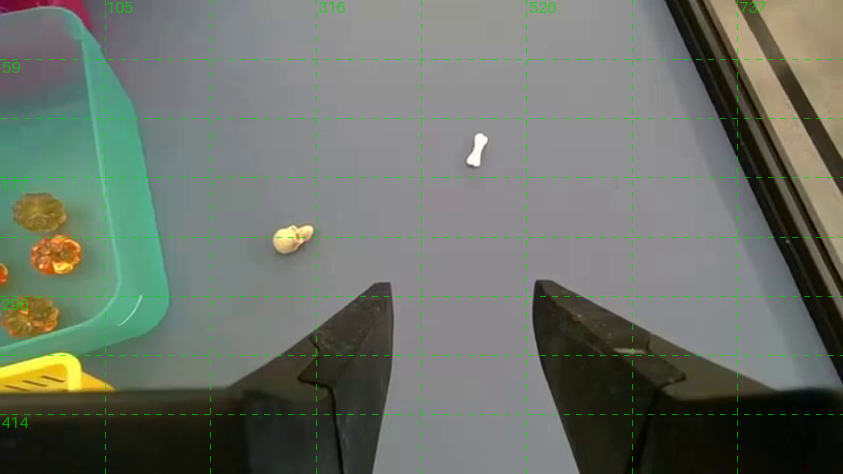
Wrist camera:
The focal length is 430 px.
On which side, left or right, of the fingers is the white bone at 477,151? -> right
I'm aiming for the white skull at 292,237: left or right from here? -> left
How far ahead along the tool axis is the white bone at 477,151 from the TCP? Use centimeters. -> 20.2 cm
